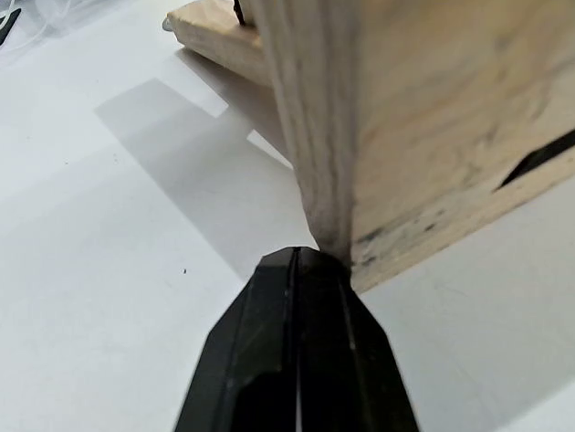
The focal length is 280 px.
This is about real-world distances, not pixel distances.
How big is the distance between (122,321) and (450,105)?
11.3cm

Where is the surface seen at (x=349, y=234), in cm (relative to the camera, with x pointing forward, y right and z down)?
(6.5, 1.5, 0.4)

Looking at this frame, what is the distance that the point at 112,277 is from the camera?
109 mm

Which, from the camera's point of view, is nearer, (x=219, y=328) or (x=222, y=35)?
(x=219, y=328)

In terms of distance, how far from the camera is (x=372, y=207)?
6.1cm

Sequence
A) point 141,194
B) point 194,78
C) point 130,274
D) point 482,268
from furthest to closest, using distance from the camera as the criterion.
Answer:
point 194,78 > point 141,194 > point 130,274 > point 482,268

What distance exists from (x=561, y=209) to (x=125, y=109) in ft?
0.729

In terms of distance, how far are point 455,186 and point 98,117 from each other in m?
0.207

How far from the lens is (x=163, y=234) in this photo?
0.380 ft

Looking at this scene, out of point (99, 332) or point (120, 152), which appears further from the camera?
point (120, 152)

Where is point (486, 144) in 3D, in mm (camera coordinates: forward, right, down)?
(61, 44, -16)

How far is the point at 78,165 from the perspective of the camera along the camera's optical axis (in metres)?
0.157

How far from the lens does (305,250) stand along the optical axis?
0.087 m

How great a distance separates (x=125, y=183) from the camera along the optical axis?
5.50 inches

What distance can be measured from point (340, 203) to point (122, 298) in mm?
90

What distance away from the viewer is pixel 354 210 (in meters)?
0.059

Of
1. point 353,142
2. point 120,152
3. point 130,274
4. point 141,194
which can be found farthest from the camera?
point 120,152

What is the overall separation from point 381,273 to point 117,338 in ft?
0.297

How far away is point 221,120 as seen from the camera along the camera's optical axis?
15.3 cm

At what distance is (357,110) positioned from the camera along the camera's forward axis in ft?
0.147

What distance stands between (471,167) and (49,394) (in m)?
0.139

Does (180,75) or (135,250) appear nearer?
(135,250)

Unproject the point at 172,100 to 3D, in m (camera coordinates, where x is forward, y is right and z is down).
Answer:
(0.175, -0.070, -0.070)
